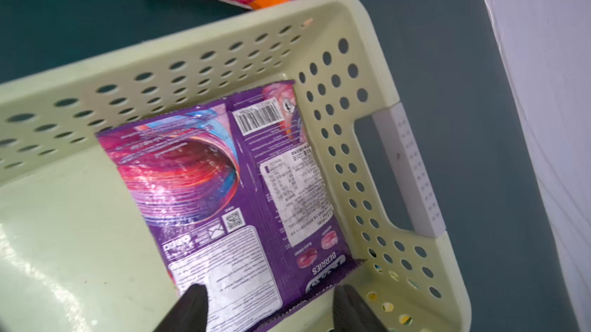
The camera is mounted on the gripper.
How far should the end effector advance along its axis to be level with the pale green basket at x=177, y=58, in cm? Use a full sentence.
The approach depth from the fingertips to the pale green basket at x=177, y=58 is about 4.9 centimetres.
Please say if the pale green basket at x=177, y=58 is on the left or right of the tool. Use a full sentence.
In this image, the pale green basket at x=177, y=58 sits on the gripper's left.
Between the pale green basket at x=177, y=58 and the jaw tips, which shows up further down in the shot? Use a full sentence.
The jaw tips are further down in the shot.
